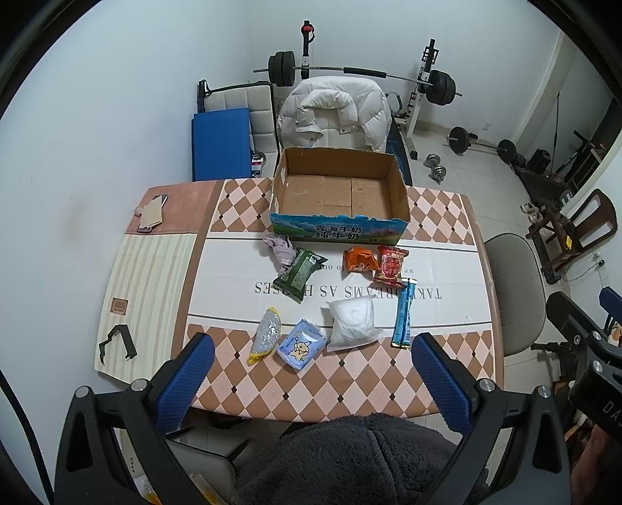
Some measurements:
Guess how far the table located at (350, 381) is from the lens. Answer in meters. 0.497 meters
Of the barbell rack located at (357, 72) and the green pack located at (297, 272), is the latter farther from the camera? no
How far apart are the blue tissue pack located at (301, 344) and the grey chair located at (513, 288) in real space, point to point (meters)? 0.631 meters
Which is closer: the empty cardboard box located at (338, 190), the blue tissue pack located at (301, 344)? the blue tissue pack
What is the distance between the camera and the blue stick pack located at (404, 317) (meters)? 0.548 meters
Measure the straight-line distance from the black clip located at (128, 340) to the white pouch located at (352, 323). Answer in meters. 0.595 meters
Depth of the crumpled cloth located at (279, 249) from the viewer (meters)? 0.594 meters
